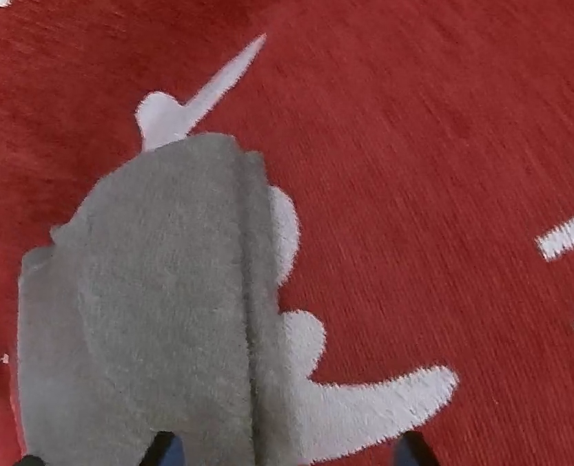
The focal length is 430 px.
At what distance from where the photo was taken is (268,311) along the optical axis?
0.168m

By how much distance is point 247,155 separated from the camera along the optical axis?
0.628 ft

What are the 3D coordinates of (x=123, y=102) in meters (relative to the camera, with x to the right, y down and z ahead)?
(-0.109, -0.093, 0.264)

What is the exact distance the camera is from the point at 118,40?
0.218 m

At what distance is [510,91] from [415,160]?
0.047m

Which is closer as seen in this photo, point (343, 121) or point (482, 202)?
point (482, 202)

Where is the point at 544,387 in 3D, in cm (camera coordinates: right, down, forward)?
(8.1, 4.4, 10.9)

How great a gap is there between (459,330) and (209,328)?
3.54 inches

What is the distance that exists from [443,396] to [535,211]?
0.070 metres

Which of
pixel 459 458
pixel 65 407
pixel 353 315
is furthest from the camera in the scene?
pixel 65 407

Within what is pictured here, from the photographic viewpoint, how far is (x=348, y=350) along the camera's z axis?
154 millimetres

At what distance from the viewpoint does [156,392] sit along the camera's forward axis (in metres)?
0.157

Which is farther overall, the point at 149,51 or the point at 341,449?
the point at 149,51

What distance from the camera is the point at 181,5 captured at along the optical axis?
0.703 ft

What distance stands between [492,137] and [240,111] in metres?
0.132

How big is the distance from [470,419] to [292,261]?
96 millimetres

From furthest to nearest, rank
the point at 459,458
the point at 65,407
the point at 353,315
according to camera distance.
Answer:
the point at 65,407 > the point at 353,315 > the point at 459,458

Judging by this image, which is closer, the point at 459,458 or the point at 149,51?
the point at 459,458

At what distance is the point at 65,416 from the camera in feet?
0.664

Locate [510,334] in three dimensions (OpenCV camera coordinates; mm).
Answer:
(72, 29, 120)

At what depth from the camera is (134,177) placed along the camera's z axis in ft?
0.649

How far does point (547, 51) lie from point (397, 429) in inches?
6.09

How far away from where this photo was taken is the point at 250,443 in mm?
139
